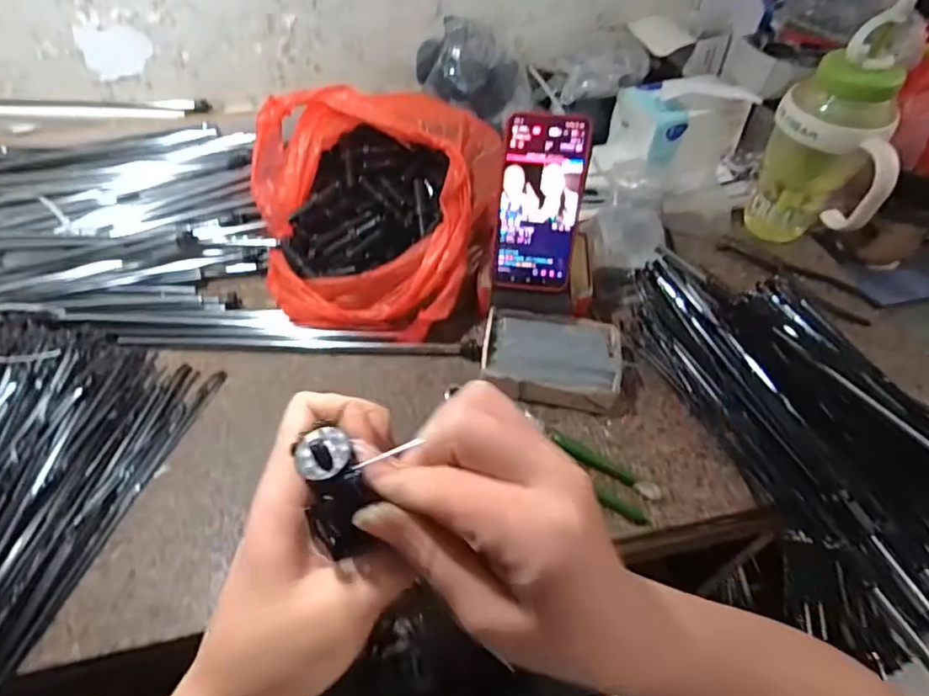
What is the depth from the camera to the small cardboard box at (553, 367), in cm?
57.2
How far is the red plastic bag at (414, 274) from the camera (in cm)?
63.5
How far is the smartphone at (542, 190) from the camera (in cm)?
55.3
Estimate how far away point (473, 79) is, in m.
0.713
